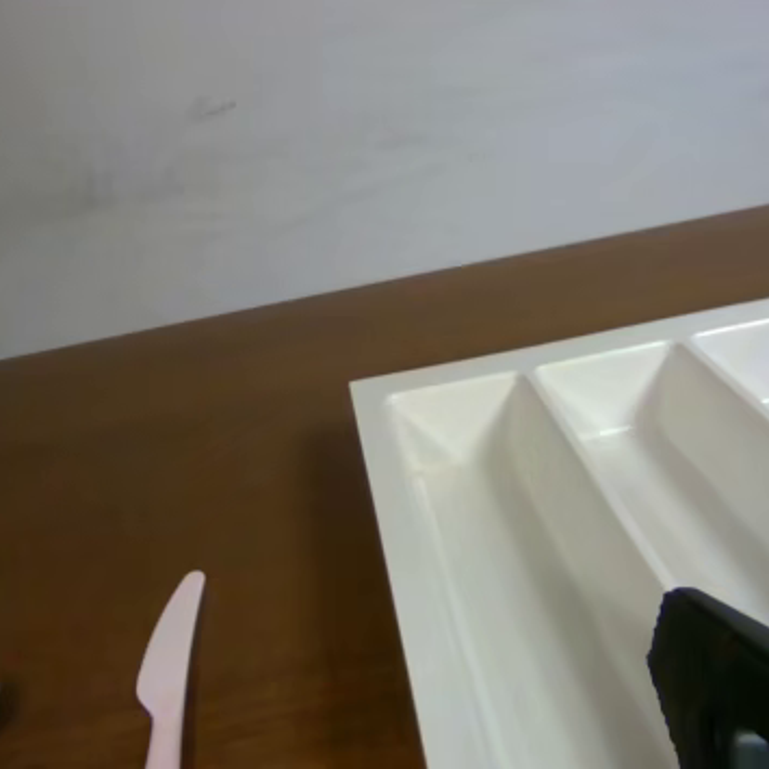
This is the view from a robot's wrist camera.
Which is nearer to the fingers' tips: the tray at [752, 451] or the knife at [161, 685]?
knife
